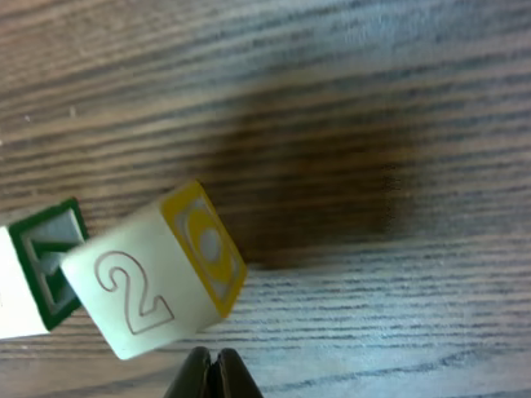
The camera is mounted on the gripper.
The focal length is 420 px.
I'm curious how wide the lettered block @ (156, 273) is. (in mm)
Around 39 mm, I'd say.
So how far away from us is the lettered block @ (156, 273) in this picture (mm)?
Roughly 90 mm.
